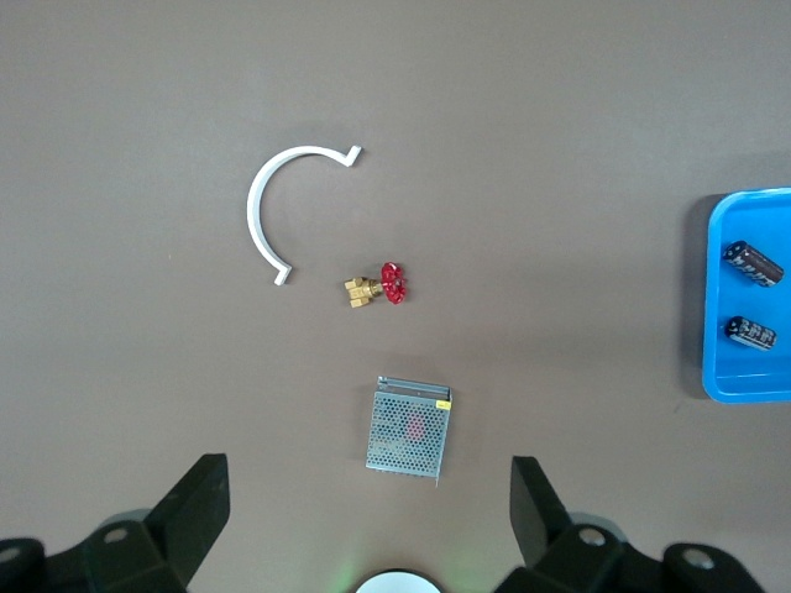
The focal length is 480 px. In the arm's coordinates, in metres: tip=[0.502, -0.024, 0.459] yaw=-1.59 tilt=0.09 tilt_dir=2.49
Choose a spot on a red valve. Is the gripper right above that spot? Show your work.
Red valve: at (393, 283)
Going straight down, the gripper lands at: (410, 293)
Error right in the picture ≈ -0.018 m
Error up in the picture ≈ 0.019 m
Picture right, in the arm's axes = (cos(yaw), sin(yaw)) = (cos(-1.59), sin(-1.59)) = (-0.019, -1.000)
Picture up, in the arm's axes = (-sin(yaw), cos(yaw)) = (1.000, -0.019)
Move = error right × picture right + error up × picture up = -0.018 × (-0.019, -1.000) + 0.019 × (1.000, -0.019) = (0.019, 0.018) m
Target = tip + move = (0.502, -0.024) + (0.019, 0.018) = (0.521, -0.006) m
Distance to move = √(0.019² + 0.018²) = 0.026 m
Lined up (within 0.02 m)? 0.026 ≥ 0.02, so no
